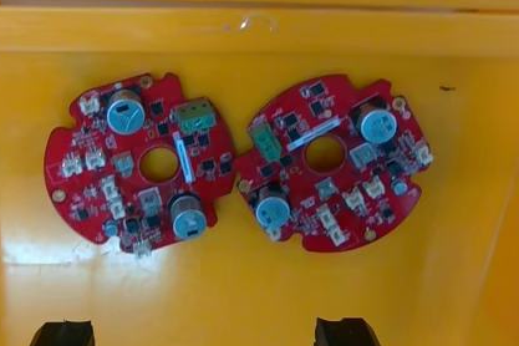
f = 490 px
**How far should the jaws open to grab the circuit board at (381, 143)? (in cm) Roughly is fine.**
Approximately 9 cm

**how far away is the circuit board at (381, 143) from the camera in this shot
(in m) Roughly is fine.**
Approximately 0.24 m

